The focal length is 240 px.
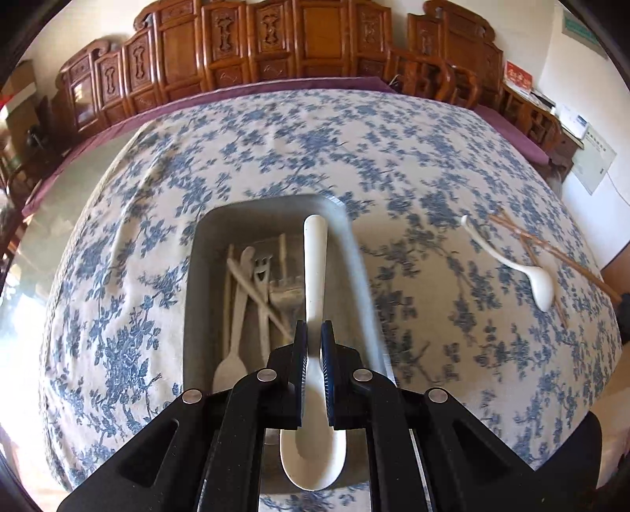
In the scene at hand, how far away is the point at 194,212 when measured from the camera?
261mm

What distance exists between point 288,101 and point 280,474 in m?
0.617

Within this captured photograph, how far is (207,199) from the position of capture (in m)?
0.272

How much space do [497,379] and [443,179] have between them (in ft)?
0.911

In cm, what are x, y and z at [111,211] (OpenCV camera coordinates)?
(-31.7, -8.8, 27.1)

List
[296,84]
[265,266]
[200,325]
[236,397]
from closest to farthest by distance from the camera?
[236,397]
[200,325]
[265,266]
[296,84]

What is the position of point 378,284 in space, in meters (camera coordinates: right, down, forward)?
(0.058, 0.015, 0.214)

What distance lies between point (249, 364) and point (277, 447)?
0.069 m

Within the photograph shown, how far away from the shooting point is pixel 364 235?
243mm

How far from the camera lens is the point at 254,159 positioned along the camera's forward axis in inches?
12.35

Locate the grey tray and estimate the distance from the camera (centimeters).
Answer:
(256,221), 21.2 centimeters

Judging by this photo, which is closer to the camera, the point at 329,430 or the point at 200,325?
the point at 329,430

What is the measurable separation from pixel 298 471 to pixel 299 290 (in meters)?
0.128

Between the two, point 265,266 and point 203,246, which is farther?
point 265,266

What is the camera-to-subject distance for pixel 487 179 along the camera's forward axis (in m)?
0.321

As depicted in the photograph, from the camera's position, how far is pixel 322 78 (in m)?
0.888

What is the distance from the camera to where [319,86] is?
816mm

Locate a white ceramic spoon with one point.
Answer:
(315, 268)

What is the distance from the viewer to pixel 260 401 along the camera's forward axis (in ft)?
0.225

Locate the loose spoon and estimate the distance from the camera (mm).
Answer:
[512, 264], 220 mm
